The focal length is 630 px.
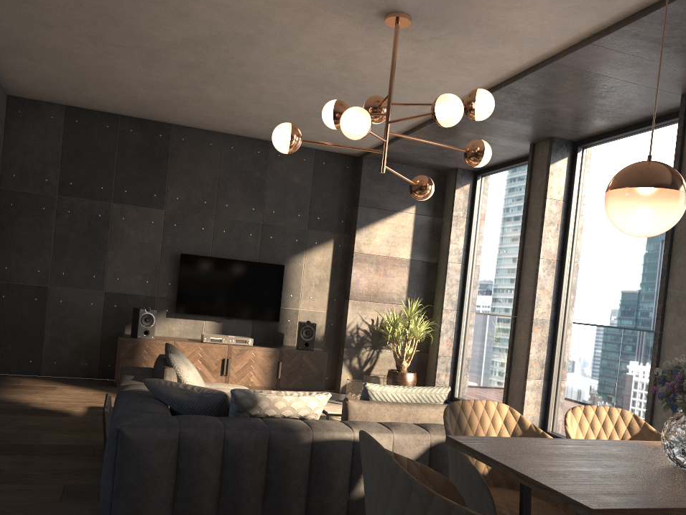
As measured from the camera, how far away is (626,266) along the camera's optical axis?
563cm

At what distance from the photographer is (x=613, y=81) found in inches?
190

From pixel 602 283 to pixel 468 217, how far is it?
2.60 metres

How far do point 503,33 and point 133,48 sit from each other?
291 cm

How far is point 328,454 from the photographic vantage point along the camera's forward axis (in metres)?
2.98

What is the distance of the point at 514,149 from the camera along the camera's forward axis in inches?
276

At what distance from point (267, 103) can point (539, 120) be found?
2599 millimetres

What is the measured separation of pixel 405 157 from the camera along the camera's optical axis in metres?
7.95

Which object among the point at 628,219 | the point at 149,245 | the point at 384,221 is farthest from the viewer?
the point at 384,221

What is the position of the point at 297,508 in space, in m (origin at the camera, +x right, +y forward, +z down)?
(-0.22, 2.93, 1.19)

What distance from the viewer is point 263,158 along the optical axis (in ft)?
26.1

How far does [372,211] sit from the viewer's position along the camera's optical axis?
818 cm

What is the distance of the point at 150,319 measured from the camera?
701 centimetres

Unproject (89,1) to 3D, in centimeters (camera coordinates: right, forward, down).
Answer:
(-173, 448, -173)

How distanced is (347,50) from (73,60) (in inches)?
99.8

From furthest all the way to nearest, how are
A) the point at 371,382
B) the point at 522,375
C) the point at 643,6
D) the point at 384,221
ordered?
the point at 384,221 → the point at 522,375 → the point at 371,382 → the point at 643,6

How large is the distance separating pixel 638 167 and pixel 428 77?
137 inches

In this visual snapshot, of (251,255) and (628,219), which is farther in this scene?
(251,255)

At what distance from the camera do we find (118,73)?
235 inches

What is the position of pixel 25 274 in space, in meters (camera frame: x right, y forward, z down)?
(-3.53, 7.04, 0.19)

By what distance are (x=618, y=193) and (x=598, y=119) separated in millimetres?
4108

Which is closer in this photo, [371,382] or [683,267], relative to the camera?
[683,267]

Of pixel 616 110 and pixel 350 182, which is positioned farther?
pixel 350 182
